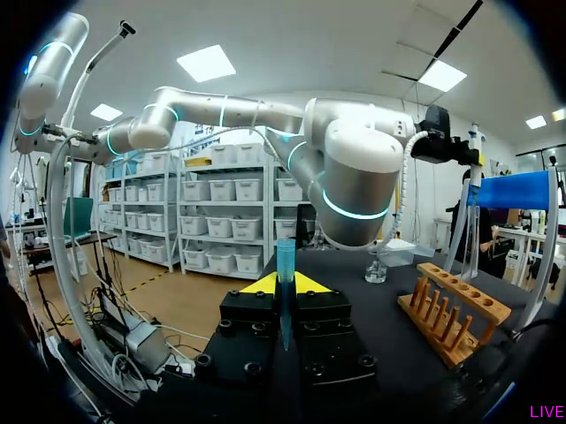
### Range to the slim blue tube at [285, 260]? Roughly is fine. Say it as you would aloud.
ten centimetres

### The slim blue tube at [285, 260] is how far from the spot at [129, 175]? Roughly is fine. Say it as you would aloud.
three hundred thirty-seven centimetres

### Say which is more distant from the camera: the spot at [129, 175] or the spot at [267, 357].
the spot at [129, 175]

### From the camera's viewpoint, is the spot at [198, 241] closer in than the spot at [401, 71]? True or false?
false

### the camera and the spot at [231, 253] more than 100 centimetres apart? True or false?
true

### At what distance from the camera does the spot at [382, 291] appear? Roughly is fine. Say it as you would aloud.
thirty-six centimetres

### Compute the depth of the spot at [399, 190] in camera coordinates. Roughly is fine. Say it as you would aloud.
one hundred eighty-seven centimetres

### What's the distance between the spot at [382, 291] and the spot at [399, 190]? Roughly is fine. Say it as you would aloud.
one hundred eighty-nine centimetres

